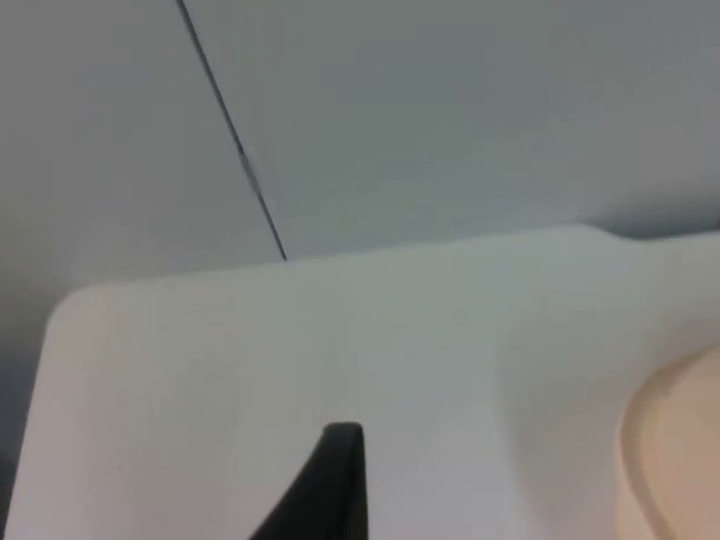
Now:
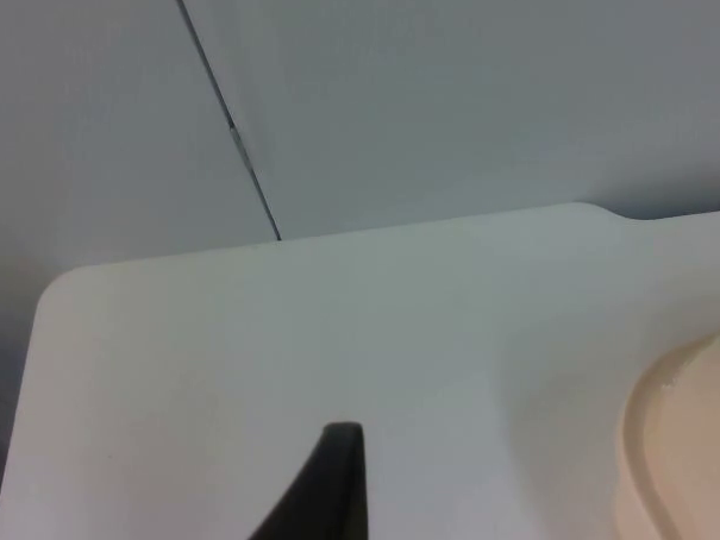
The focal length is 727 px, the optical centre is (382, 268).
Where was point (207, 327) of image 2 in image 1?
[215, 346]
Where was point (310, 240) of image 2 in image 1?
[315, 261]
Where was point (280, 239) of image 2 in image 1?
[286, 259]
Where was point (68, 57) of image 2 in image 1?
[84, 86]
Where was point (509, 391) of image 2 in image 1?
[512, 407]
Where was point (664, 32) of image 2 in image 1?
[656, 58]
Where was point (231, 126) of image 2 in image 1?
[239, 151]
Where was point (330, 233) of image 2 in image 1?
[335, 254]
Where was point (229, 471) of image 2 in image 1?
[236, 487]
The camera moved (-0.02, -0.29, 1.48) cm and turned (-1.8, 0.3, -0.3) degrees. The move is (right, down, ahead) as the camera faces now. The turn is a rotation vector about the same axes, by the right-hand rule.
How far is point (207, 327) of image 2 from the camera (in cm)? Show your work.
Match in image 1: (215, 346)
Lens distortion: small
With the camera's turn undone = (215, 346) rotated by (1.8, -0.3, 0.3) degrees = (211, 322)
Parallax in y = 322 - 327 = -5 px, too small to triangulate
Depth by eye ≈ 61.0 cm
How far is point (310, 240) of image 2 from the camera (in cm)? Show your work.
Match in image 1: (315, 261)
Lens distortion: small
With the camera's turn undone = (315, 261) rotated by (1.8, -0.3, 0.3) degrees = (311, 238)
Parallax in y = 238 - 240 = -2 px, too small to triangulate
Depth by eye ≈ 64.8 cm
